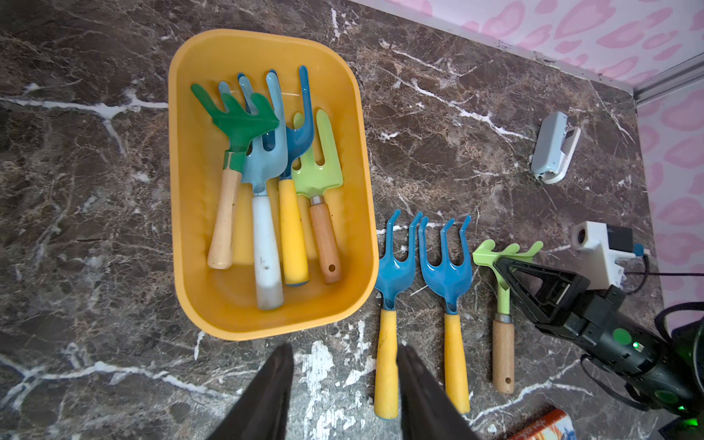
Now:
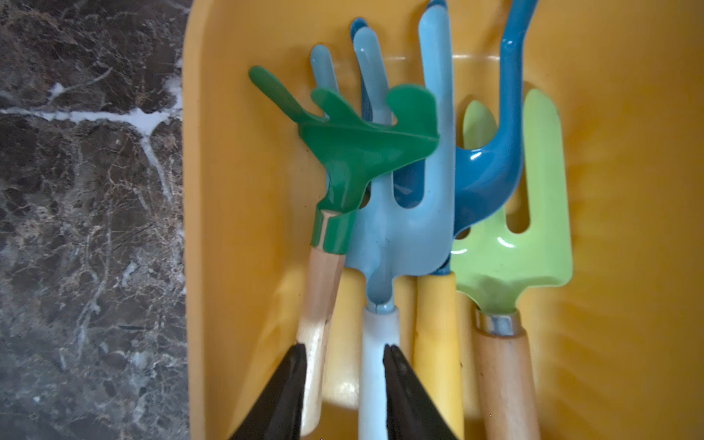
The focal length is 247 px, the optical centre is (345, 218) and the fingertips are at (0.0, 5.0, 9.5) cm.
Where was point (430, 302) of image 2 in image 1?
[283, 191]
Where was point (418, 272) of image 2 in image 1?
[275, 176]
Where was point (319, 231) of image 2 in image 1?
[227, 161]
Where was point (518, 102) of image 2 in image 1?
[310, 110]
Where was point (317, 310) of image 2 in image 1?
[228, 198]
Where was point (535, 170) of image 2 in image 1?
[323, 139]
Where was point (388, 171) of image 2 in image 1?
[258, 135]
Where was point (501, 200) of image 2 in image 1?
[308, 146]
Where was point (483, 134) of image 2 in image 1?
[300, 123]
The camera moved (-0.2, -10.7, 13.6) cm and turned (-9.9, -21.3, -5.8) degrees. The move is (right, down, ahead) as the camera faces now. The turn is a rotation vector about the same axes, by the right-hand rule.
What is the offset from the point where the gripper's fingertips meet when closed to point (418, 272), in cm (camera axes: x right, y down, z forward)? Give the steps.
Same point in image 1: (275, 176)
Lens distortion: small
Without the rotation = (275, 176) rotated by (9.9, 21.3, 5.8) degrees = (375, 130)
Parallax in y = 130 - 272 = -142 px
Pixels from centre = 130 - 218 = -88 px
Depth = (focal length · move down - pixels from centre · move ahead) / parallax = (247 · (-10.7) - (-88) · 13.6) / (-142) = (-2642.9 - (-1196.8)) / (-142) = -1446.1 / (-142) = 10.2 cm
Right of the camera = (x - centre x) · depth / focal length = (418 - 345) · 10.2 / 247 = 3.0 cm
Down from the camera = (y - centre y) · depth / focal length = (272 - 218) · 10.2 / 247 = 2.2 cm
From the fingertips = (right, down, depth) - fingertips = (3.0, 2.2, 10.2) - (0.0, 5.0, 9.5) = (3.0, -2.8, 0.7) cm
Between the fingers? no
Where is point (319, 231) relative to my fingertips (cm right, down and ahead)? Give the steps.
Same point in image 1: (227, 161)
Lens distortion: small
Without the rotation = (227, 161) rotated by (9.9, 21.3, 5.8) degrees = (331, 114)
Parallax in y = 114 - 231 = -117 px
Pixels from centre = 114 - 218 = -104 px
Depth = (focal length · move down - pixels from centre · move ahead) / parallax = (247 · (-10.7) - (-104) · 13.6) / (-117) = (-2642.9 - (-1414.4)) / (-117) = -1228.5 / (-117) = 10.5 cm
Right of the camera = (x - centre x) · depth / focal length = (319 - 345) · 10.5 / 247 = -1.1 cm
Down from the camera = (y - centre y) · depth / focal length = (231 - 218) · 10.5 / 247 = 0.6 cm
From the fingertips = (right, down, depth) - fingertips = (-1.1, 0.6, 10.5) - (0.0, 5.0, 9.5) = (-1.1, -4.4, 1.0) cm
Between the fingers? no
